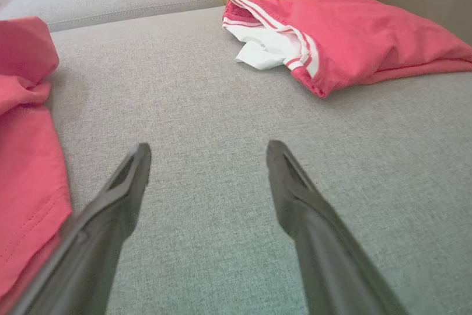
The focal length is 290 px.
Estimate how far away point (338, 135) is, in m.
0.216
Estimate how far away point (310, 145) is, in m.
0.211
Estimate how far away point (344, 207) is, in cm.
17.8
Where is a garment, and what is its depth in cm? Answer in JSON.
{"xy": [348, 41], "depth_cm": 26.0}
